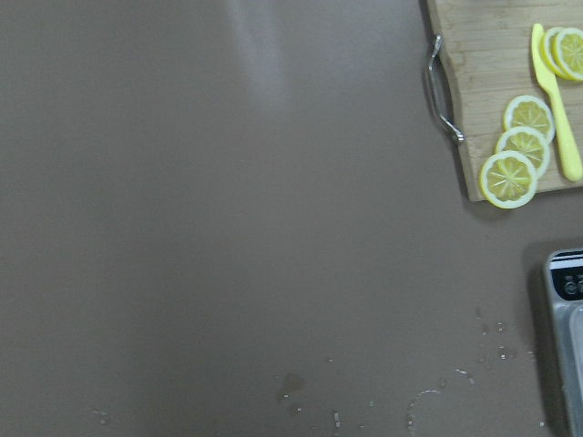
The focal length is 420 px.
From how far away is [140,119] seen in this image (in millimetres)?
396

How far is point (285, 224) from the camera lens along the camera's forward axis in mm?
405

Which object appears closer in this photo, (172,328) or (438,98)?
(172,328)

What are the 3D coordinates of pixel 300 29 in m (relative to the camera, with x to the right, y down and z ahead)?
(0.008, -0.194, 0.429)

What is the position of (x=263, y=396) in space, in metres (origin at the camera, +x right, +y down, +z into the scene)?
(-0.026, 0.159, 0.383)

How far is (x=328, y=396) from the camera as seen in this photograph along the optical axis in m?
0.392

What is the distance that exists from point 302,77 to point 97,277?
0.270 m

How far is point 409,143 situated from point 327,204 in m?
0.107

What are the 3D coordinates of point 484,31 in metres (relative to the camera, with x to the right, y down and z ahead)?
(0.201, -0.198, 0.441)

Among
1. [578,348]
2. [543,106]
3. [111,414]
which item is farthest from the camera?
[543,106]

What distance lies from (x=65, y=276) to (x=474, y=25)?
468 mm

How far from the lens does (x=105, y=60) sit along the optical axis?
0.397 m

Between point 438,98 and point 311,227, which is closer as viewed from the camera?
point 311,227

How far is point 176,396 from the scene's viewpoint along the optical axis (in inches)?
14.67

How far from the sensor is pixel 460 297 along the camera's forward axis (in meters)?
0.421

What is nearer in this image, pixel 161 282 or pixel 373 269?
pixel 161 282

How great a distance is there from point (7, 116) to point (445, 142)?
418 millimetres

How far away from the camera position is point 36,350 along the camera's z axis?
0.360 metres

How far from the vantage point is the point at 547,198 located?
17.63 inches

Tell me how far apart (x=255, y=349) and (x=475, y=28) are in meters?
0.393

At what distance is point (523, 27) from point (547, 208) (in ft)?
0.638

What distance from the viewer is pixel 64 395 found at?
360 millimetres

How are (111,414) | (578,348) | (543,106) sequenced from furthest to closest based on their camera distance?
(543,106) → (578,348) → (111,414)
